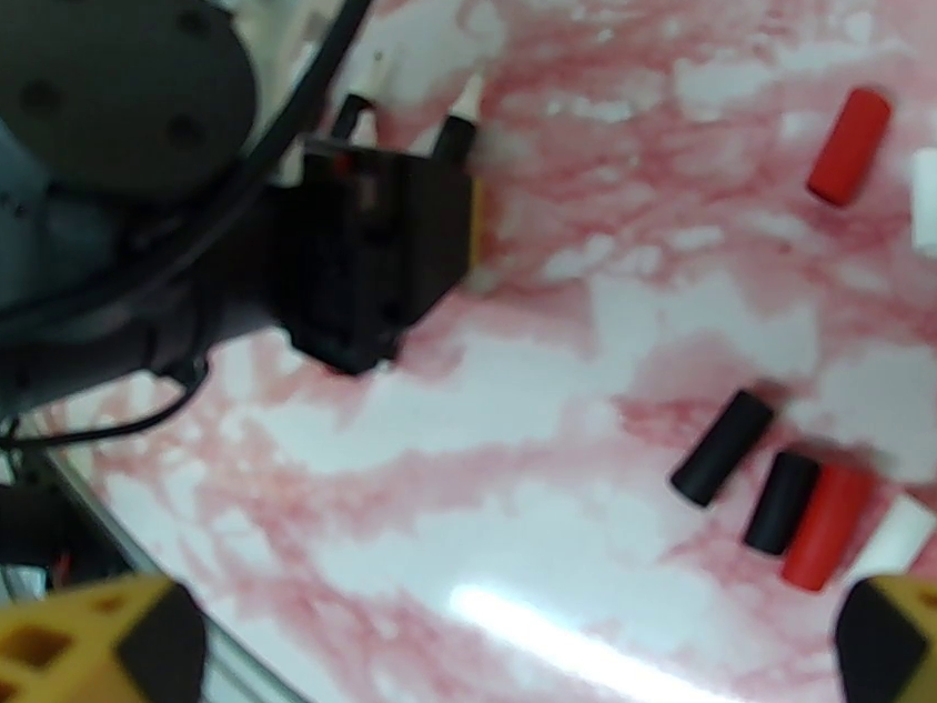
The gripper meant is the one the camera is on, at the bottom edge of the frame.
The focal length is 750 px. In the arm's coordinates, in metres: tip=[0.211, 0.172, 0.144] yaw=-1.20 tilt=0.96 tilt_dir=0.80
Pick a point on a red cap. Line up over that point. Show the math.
Red cap: pixel (826, 524)
Spot straight below the gripper: (772, 575)
Gap right in the picture ≈ 0.020 m
Gap up in the picture ≈ 0.015 m
Picture right, in the arm's axes = (cos(yaw), sin(yaw)) = (cos(-1.20), sin(-1.20)) = (0.362, -0.932)
Picture up, in the arm's axes = (-sin(yaw), cos(yaw)) = (0.932, 0.362)
Move = gap right · picture right + gap up · picture up = 0.020 · (0.362, -0.932) + 0.015 · (0.932, 0.362) = (0.021, -0.013) m
Goal = tip + move = (0.211, 0.172) + (0.021, -0.013) = (0.232, 0.159) m
Distance to move = √(0.021² + (-0.013)²) = 0.025 m
Lined up before the move (within 0.02 m)? 0.025 ≥ 0.02, so no
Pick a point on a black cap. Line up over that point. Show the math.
Black cap: pixel (722, 448)
Spot straight below the gripper: (772, 575)
Gap right in the picture ≈ -0.012 m
Gap up in the picture ≈ 0.042 m
Picture right, in the arm's axes = (cos(yaw), sin(yaw)) = (cos(-1.20), sin(-1.20)) = (0.362, -0.932)
Picture up, in the arm's axes = (-sin(yaw), cos(yaw)) = (0.932, 0.362)
Move = gap right · picture right + gap up · picture up = -0.012 · (0.362, -0.932) + 0.042 · (0.932, 0.362) = (0.035, 0.026) m
Goal = tip + move = (0.211, 0.172) + (0.035, 0.026) = (0.246, 0.198) m
Distance to move = √(0.035² + 0.026²) = 0.044 m
Lined up before the move (within 0.02 m)? 0.044 ≥ 0.02, so no
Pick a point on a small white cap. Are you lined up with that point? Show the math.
Small white cap: pixel (934, 200)
Spot straight below the gripper: (772, 575)
Gap right in the picture ≈ 0.065 m
Gap up in the picture ≈ 0.104 m
Picture right, in the arm's axes = (cos(yaw), sin(yaw)) = (cos(-1.20), sin(-1.20)) = (0.362, -0.932)
Picture up, in the arm's axes = (-sin(yaw), cos(yaw)) = (0.932, 0.362)
Move = gap right · picture right + gap up · picture up = 0.065 · (0.362, -0.932) + 0.104 · (0.932, 0.362) = (0.120, -0.023) m
Goal = tip + move = (0.211, 0.172) + (0.120, -0.023) = (0.331, 0.149) m
Distance to move = √(0.120² + (-0.023)²) = 0.122 m
Lined up (within 0.02 m)? 0.122 ≥ 0.02, so no
